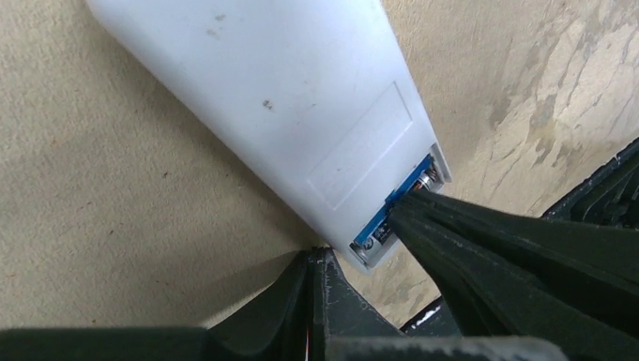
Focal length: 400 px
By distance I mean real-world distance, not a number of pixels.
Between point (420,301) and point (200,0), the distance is 0.19 meters.
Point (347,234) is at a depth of 0.13 meters.
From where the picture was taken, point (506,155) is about 0.21 meters away.
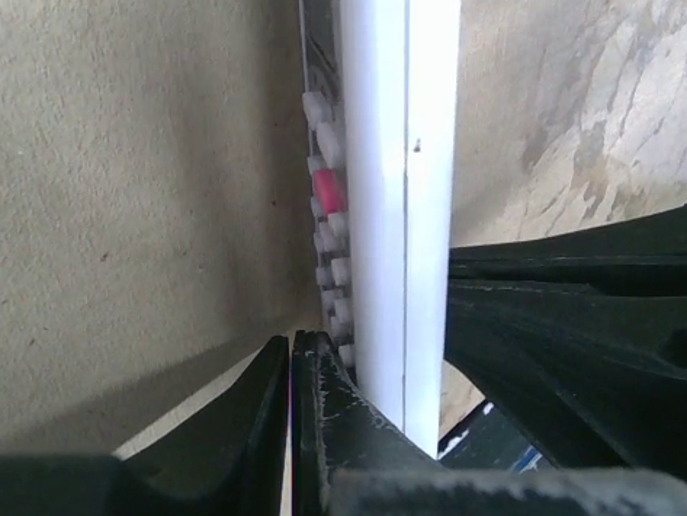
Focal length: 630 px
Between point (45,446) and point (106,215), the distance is 0.05 meters.
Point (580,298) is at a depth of 0.13 meters.
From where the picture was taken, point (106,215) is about 0.11 meters away.
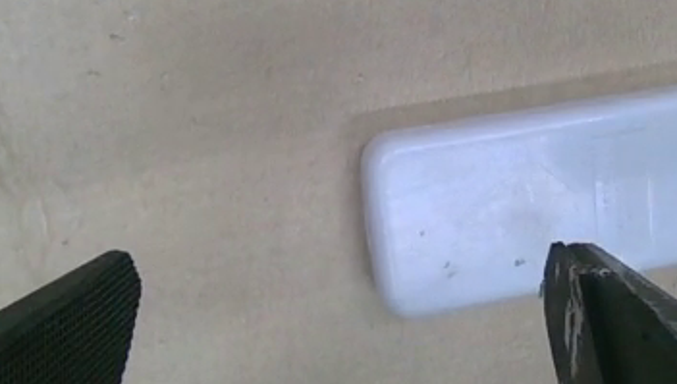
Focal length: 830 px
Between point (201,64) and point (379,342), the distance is 0.10 meters.
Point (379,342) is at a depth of 0.26 meters.
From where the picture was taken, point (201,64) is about 0.23 meters away.
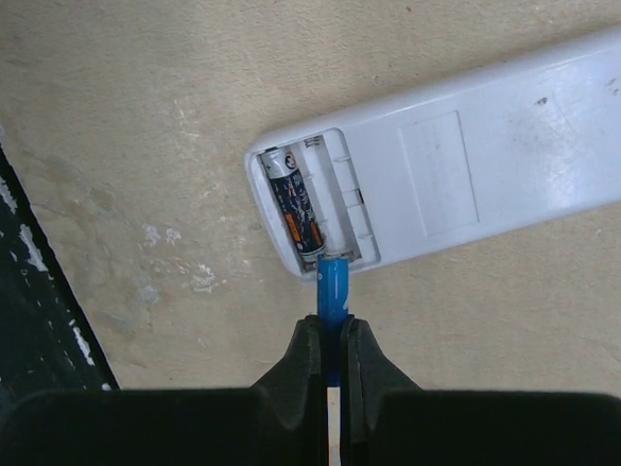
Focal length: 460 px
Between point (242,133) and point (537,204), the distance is 0.10 meters.
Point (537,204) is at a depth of 0.14 meters.
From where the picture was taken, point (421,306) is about 0.18 meters away.
